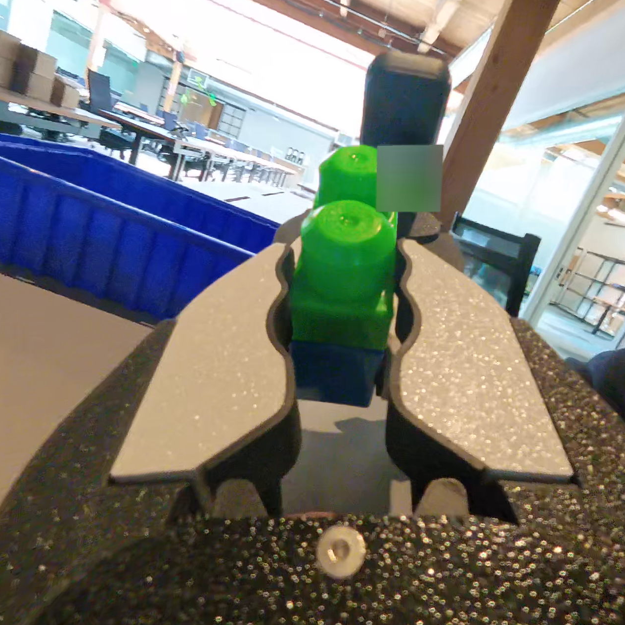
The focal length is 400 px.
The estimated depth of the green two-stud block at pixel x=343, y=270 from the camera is 4in.
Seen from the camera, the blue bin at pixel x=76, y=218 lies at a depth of 16in.
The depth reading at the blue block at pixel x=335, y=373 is 5in.
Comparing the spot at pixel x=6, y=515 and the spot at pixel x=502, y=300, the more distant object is the spot at pixel x=502, y=300.
